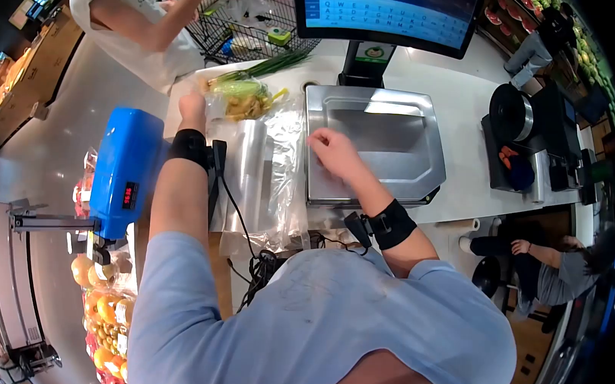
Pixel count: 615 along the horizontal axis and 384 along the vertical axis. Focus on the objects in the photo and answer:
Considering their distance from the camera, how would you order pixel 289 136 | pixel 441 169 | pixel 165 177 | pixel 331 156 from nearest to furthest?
pixel 165 177 → pixel 331 156 → pixel 441 169 → pixel 289 136

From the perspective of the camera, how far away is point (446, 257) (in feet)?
4.69

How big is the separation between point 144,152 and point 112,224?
150mm

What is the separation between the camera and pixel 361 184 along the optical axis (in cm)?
40.4

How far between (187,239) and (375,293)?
247 millimetres

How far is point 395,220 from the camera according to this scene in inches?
15.28

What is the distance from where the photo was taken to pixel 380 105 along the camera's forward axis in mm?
571

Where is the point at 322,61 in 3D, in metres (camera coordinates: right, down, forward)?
(0.066, -0.459, 0.738)

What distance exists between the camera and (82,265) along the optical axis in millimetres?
439

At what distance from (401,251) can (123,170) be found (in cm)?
50.3

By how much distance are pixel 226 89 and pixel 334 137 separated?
435 mm

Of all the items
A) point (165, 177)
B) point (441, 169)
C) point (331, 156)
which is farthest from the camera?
point (441, 169)

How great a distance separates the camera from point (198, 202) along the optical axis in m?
0.32

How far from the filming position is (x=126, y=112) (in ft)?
1.01

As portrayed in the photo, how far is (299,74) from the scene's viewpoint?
2.407ft

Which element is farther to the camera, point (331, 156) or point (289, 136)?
point (289, 136)

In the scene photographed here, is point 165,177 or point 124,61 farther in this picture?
point 124,61

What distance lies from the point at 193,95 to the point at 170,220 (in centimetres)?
32.4

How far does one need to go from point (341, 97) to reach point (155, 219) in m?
0.50

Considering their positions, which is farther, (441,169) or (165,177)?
(441,169)

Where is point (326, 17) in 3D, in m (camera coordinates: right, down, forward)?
(0.046, -0.323, 0.345)

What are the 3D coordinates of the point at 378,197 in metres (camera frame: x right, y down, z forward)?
(0.126, 0.009, 0.400)

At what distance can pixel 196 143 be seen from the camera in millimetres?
370
